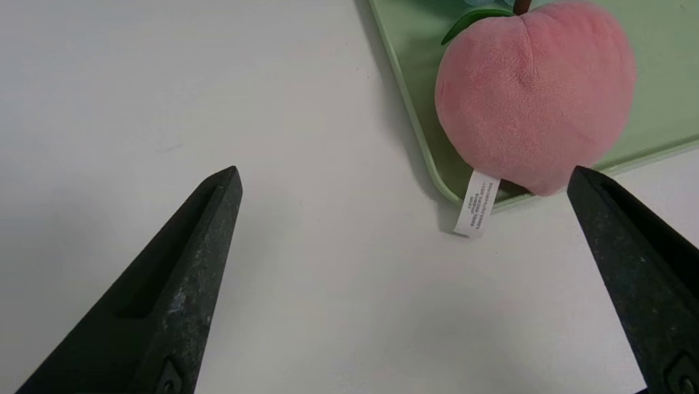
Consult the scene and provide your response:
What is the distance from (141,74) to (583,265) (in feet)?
1.04

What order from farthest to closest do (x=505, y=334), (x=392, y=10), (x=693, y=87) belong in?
(x=693, y=87) → (x=392, y=10) → (x=505, y=334)

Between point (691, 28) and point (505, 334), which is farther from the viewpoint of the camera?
point (691, 28)

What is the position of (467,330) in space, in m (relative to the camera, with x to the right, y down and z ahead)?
(0.074, 0.083, 0.272)

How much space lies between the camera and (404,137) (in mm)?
294

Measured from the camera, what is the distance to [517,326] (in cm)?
27.7

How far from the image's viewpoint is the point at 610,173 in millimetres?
303

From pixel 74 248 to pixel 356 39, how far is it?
21.8 centimetres

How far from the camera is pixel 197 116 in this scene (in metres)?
0.28

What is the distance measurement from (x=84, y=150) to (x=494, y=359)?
0.28m

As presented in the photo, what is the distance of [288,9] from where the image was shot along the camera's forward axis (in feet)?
0.99

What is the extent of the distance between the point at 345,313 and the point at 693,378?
0.676ft

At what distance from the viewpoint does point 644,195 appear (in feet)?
1.02

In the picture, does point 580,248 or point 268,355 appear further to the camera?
point 580,248

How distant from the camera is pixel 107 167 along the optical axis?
0.26 meters

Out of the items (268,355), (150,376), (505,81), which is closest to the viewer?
(150,376)

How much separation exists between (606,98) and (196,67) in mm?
245

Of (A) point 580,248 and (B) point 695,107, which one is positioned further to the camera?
(B) point 695,107

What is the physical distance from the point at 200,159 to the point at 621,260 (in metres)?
0.24

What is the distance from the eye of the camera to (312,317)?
0.26 metres

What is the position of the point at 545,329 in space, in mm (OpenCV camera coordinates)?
(127, 86, 279)

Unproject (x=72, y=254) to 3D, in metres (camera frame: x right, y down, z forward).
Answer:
(-0.155, 0.032, 0.250)

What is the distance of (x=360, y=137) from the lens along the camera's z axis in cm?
28.9
